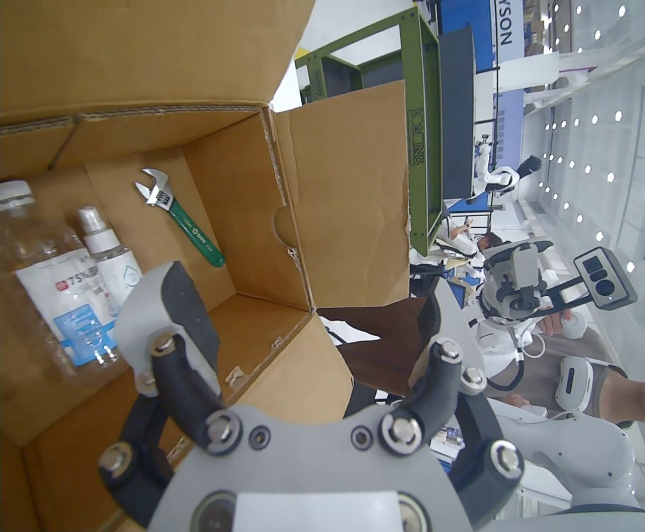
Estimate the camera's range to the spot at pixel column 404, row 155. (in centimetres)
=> 22 cm.
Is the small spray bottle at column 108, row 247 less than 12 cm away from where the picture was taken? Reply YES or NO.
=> NO.
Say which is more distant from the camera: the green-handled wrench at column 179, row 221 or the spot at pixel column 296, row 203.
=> The green-handled wrench at column 179, row 221.
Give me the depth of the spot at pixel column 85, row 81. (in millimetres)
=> 104 mm.
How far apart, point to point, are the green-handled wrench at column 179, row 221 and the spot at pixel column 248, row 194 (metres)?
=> 0.10 m.
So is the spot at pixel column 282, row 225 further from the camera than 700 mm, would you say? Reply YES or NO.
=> NO.
